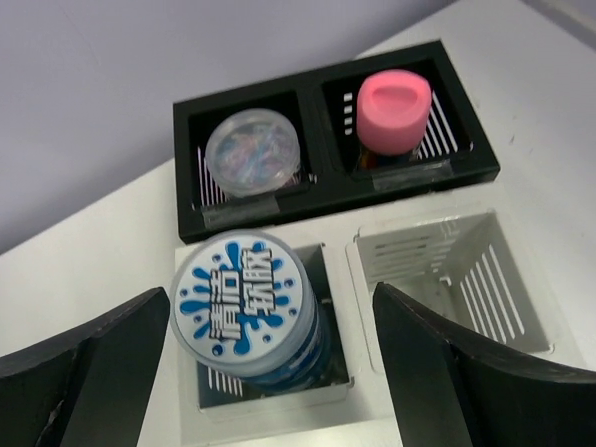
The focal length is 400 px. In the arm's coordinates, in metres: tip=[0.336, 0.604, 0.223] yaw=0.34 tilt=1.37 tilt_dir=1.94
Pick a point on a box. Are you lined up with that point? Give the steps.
Box: at (347, 321)
Where the gripper would land if lowered vertically: (278, 310)
Offset right in the image ≈ 0.029 m
Offset up in the image ≈ 0.004 m
Image right, in the arm's axes = (cos(yaw), sin(yaw)) = (cos(0.34), sin(0.34)) = (0.943, 0.333)
Image up, in the arm's axes = (-sin(yaw), cos(yaw)) = (-0.333, 0.943)
Move = offset right * image right + offset up * image up = 0.029 * (0.943, 0.333) + 0.004 * (-0.333, 0.943) = (0.026, 0.013) m
New position = tip + move = (0.336, 0.604) + (0.026, 0.013) = (0.362, 0.617) m
Distance to move = sqrt(0.026^2 + 0.013^2) = 0.029 m
Lined up (within 0.02 m)? 0.029 >= 0.02, so no
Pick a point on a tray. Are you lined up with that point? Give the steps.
Tray: at (317, 135)
Where the gripper would land if lowered vertically: (278, 310)
Offset right in the image ≈ 0.021 m
Offset up in the image ≈ 0.120 m
Image right, in the arm's axes = (cos(yaw), sin(yaw)) = (cos(0.34), sin(0.34)) = (0.943, 0.333)
Image up, in the arm's axes = (-sin(yaw), cos(yaw)) = (-0.333, 0.943)
Move = offset right * image right + offset up * image up = 0.021 * (0.943, 0.333) + 0.120 * (-0.333, 0.943) = (-0.020, 0.120) m
New position = tip + move = (0.336, 0.604) + (-0.020, 0.120) = (0.316, 0.724) m
Distance to move = sqrt((-0.020)^2 + 0.120^2) = 0.122 m
Lined up (within 0.02 m)? 0.122 >= 0.02, so no
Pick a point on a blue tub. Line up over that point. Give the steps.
Blue tub: at (242, 300)
Where the gripper would land if lowered vertically: (278, 310)
Offset right in the image ≈ -0.015 m
Offset up in the image ≈ 0.005 m
Image right, in the arm's axes = (cos(yaw), sin(yaw)) = (cos(0.34), sin(0.34)) = (0.943, 0.333)
Image up, in the arm's axes = (-sin(yaw), cos(yaw)) = (-0.333, 0.943)
Move = offset right * image right + offset up * image up = -0.015 * (0.943, 0.333) + 0.005 * (-0.333, 0.943) = (-0.016, 0.000) m
New position = tip + move = (0.336, 0.604) + (-0.016, 0.000) = (0.320, 0.604) m
Distance to move = sqrt((-0.016)^2 + 0.000^2) = 0.016 m
Lined up before moving (within 0.02 m)? 0.016 < 0.02, so yes
